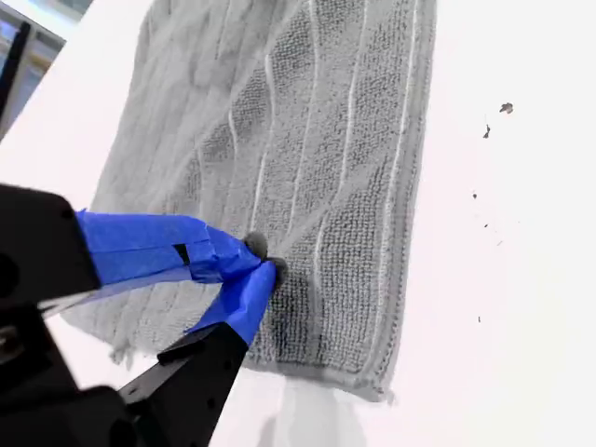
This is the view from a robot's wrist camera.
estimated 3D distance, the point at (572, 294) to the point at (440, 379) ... 39mm
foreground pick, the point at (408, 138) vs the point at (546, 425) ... the point at (546, 425)
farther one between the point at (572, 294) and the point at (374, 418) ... the point at (374, 418)
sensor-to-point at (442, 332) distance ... 116mm
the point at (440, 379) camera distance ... 114mm
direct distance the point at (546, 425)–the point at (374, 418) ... 45mm
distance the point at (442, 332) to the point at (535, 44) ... 88mm
